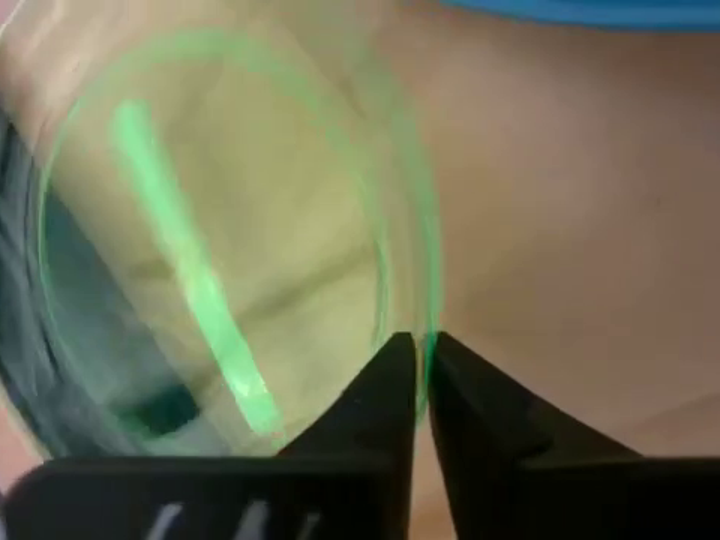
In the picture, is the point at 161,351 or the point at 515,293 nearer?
the point at 515,293

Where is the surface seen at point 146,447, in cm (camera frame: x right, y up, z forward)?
(-8.0, -6.7, 18.3)

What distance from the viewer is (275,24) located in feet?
0.413

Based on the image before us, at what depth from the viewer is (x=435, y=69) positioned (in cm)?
10.8

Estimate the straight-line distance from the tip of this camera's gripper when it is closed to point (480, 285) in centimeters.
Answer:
2.3

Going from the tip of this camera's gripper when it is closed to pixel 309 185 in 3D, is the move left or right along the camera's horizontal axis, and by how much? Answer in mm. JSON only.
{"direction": "left", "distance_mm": 26}

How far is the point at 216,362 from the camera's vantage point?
0.524ft

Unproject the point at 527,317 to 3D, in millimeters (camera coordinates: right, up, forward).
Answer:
(38, -11, 109)

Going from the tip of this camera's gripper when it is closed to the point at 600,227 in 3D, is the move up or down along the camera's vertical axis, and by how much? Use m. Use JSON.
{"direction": "up", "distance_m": 0.029}

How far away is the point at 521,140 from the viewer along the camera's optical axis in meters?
0.103

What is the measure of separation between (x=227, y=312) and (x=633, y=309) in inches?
4.43

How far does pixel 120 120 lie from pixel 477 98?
4.68 inches

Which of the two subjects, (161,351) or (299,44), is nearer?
(299,44)

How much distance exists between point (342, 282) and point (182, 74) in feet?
0.259

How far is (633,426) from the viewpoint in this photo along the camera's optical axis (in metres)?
0.103

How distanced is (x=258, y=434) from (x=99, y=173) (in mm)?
106

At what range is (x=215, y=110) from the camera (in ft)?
0.463

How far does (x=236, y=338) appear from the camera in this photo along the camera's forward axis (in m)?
0.154

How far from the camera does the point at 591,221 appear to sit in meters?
0.099

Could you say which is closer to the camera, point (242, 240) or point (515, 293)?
point (515, 293)

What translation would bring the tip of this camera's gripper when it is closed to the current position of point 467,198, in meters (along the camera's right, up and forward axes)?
(0.012, 0.037, 0.002)

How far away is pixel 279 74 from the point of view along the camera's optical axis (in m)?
0.128

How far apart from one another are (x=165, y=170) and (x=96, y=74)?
43 millimetres

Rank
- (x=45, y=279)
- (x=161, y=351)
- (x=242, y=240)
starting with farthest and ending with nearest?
(x=45, y=279)
(x=161, y=351)
(x=242, y=240)

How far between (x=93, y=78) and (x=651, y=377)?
0.185m

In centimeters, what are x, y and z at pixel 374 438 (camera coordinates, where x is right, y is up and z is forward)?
(0.2, -2.1, 6.0)

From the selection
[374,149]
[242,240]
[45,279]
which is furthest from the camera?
[45,279]
